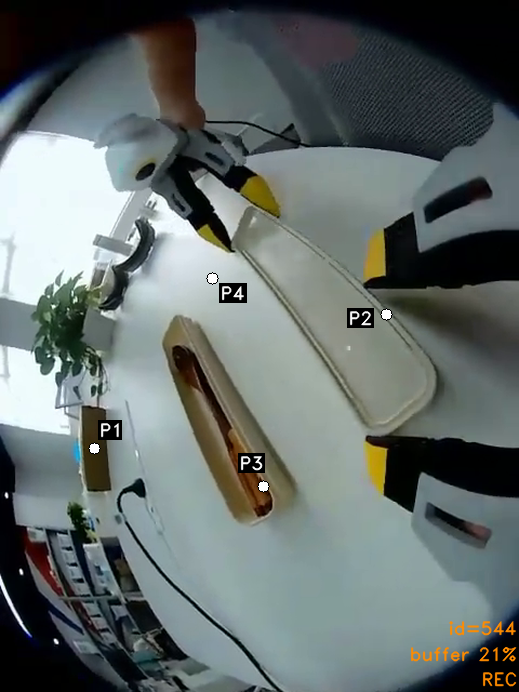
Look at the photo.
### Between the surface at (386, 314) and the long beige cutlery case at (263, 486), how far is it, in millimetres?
145 millimetres

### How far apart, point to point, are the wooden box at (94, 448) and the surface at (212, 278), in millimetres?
718 millimetres

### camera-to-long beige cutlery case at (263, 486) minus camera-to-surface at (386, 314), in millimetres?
32 millimetres

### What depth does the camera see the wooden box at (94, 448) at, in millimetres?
571 millimetres

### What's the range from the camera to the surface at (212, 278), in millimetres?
271 millimetres

